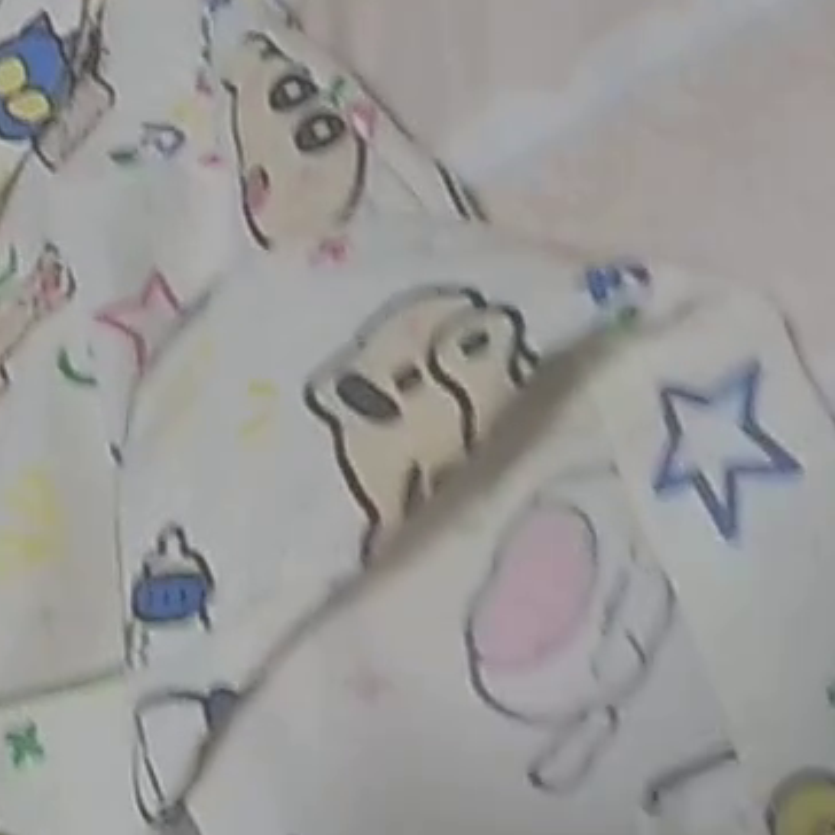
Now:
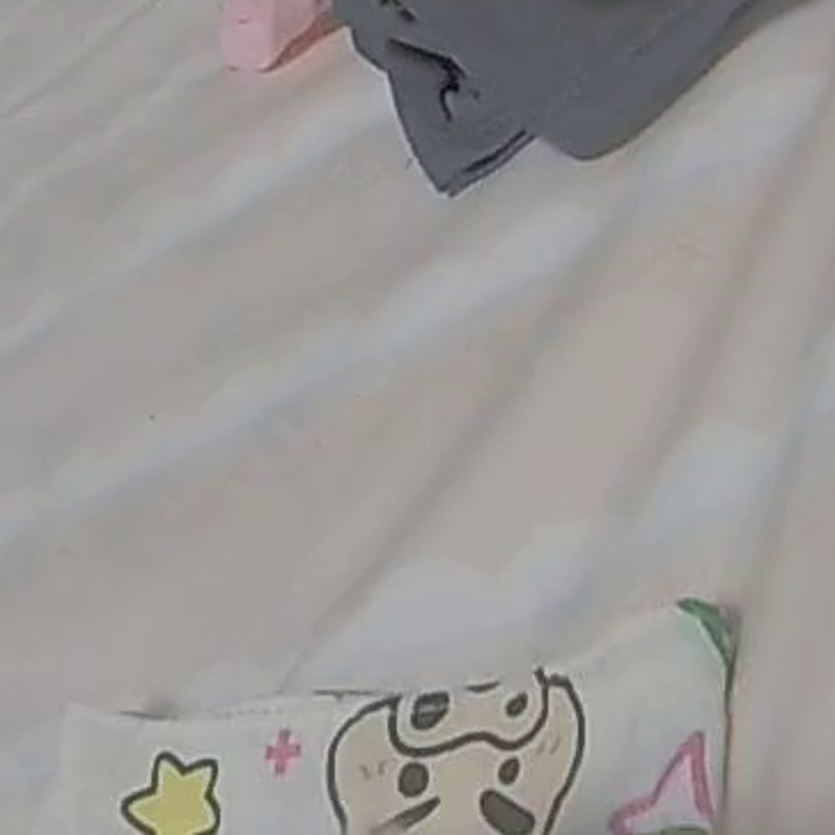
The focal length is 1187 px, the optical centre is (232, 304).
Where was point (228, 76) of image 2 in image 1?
out of view
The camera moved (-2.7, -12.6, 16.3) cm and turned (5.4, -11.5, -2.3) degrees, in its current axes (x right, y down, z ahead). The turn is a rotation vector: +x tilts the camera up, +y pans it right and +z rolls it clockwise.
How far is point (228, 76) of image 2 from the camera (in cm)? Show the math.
In image 1: out of view, so can't triangulate
Estimated depth: about 38.8 cm
